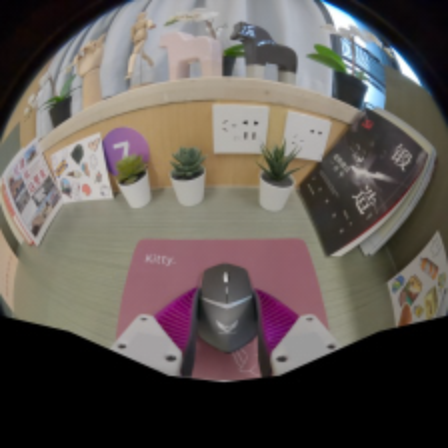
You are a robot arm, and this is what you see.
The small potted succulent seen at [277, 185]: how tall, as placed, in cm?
about 10.0 cm
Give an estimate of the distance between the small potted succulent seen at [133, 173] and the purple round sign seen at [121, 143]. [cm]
about 7.6 cm
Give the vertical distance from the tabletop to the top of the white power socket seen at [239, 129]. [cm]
about 16.0 cm
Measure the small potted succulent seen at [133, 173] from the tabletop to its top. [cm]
about 8.9 cm
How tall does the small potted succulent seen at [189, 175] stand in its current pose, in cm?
about 9.2 cm
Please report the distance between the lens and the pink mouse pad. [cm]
about 21.9 cm
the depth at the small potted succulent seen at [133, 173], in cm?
about 26.2 cm
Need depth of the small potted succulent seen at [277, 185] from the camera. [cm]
about 27.9 cm
